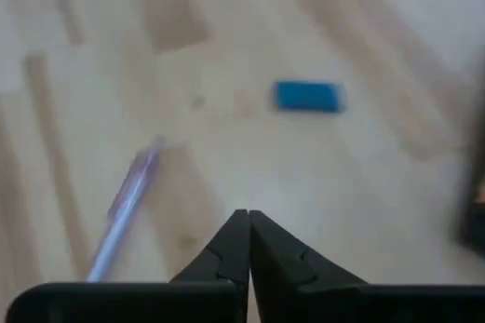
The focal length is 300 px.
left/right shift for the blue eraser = 51 millimetres right
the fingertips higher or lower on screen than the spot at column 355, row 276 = higher
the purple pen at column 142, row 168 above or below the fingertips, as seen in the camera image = above
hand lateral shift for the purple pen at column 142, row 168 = 57 millimetres left
